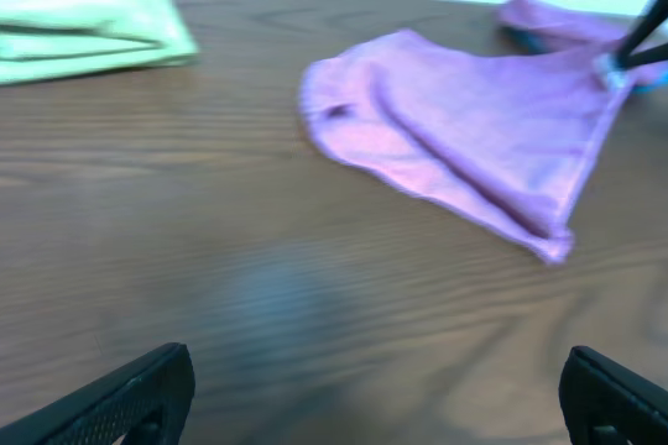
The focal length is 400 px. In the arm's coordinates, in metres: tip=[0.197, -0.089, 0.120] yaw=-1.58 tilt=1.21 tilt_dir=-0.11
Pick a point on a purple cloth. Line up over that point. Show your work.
Purple cloth: at (475, 129)
Spot straight below the gripper: below the image
Error right in the image ≈ 0.130 m
Error up in the image ≈ 0.296 m
Image right, in the arm's axes = (cos(yaw), sin(yaw)) = (cos(-1.58), sin(-1.58)) = (-0.009, -1.000)
Image up, in the arm's axes = (-sin(yaw), cos(yaw)) = (1.000, -0.009)
Move = error right * image right + error up * image up = 0.130 * (-0.009, -1.000) + 0.296 * (1.000, -0.009) = (0.295, -0.133) m
Goal = tip + move = (0.197, -0.089) + (0.295, -0.133) = (0.492, -0.222) m
Length of the move = sqrt(0.295^2 + (-0.133)^2) = 0.324 m
Already lined up (within 0.02 m)? 0.324 >= 0.02, so no
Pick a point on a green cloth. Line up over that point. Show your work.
Green cloth: at (43, 38)
Spot straight below the gripper: below the image
Error right in the image ≈ -0.232 m
Error up in the image ≈ 0.266 m
Image right, in the arm's axes = (cos(yaw), sin(yaw)) = (cos(-1.58), sin(-1.58)) = (-0.009, -1.000)
Image up, in the arm's axes = (-sin(yaw), cos(yaw)) = (1.000, -0.009)
Move = error right * image right + error up * image up = -0.232 * (-0.009, -1.000) + 0.266 * (1.000, -0.009) = (0.268, 0.230) m
Goal = tip + move = (0.197, -0.089) + (0.268, 0.230) = (0.465, 0.141) m
Length of the move = sqrt(0.268^2 + 0.230^2) = 0.353 m
Already lined up (within 0.02 m)? 0.353 >= 0.02, so no
